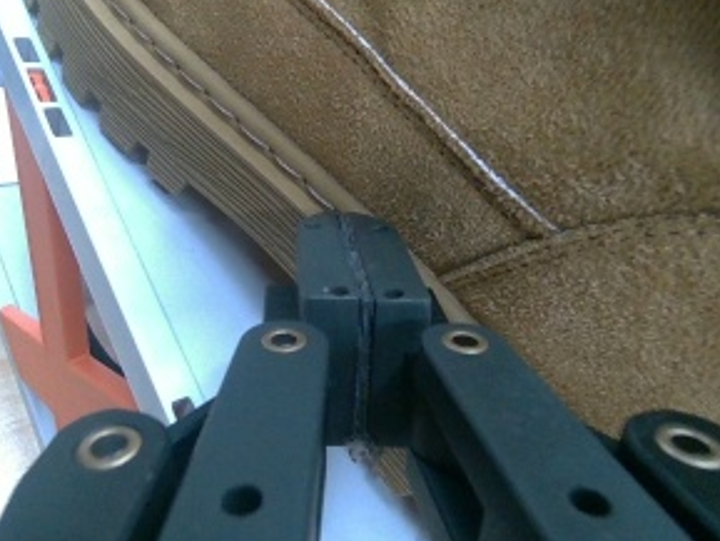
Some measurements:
camera to pixel (342, 310) distance pls
(in millimeters) Tell me briefly.
82 mm.
Please estimate how far pixel (427, 213) lies from pixel (342, 310). (in millimeters) Tell me briefly.
It's about 32 mm.
Depth of pixel (427, 213) from the viewer in millimeters? Tell me briefly.
Looks like 104 mm.
is pixel (88, 459) more distant from the lens than pixel (482, 295)
Nope.
Pixel (412, 325) — depth in millimeters? Tell me briefly.
Close to 83 mm.
How far is pixel (300, 340) from where the picture was taken in millimeters? Tell me briefly.
That's 75 mm.
What's the distance from my viewpoint to pixel (270, 160) in millimeters? Tell me briefly.
That's 117 mm.
